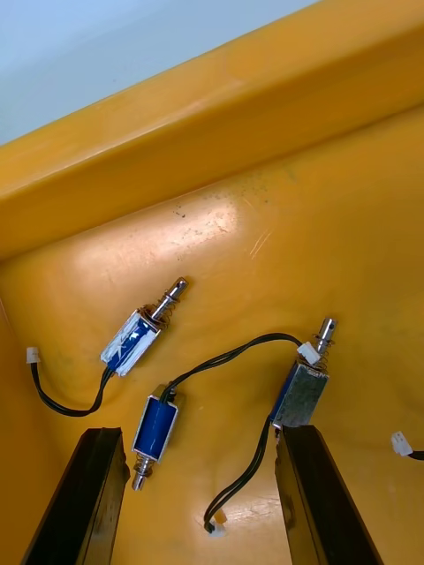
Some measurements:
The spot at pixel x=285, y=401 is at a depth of 14 centimetres.
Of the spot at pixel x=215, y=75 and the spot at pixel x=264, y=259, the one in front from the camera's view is the spot at pixel x=215, y=75.
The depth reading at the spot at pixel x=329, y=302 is 15 centimetres.
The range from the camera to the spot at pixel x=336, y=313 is 15 centimetres.
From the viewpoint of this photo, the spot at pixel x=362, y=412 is 15 centimetres away.
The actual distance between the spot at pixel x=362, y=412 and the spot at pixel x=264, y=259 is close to 8 centimetres.
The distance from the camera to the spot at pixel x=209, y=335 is 16 centimetres.
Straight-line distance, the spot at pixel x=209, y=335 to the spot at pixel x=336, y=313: 6 centimetres.
